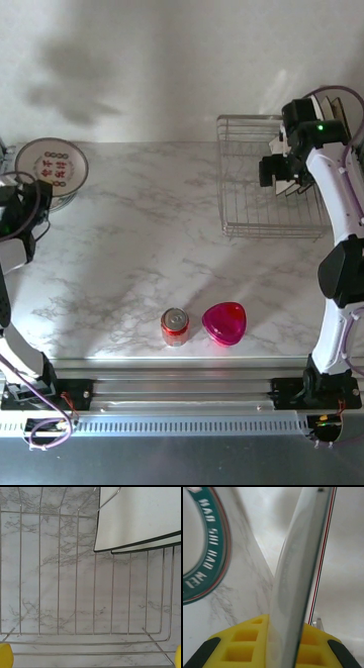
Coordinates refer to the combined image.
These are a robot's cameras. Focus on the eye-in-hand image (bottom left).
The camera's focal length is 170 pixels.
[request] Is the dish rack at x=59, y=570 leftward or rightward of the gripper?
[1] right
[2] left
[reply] [2]
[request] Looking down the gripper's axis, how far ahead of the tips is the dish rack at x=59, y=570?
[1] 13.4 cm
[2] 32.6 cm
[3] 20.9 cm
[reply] [3]
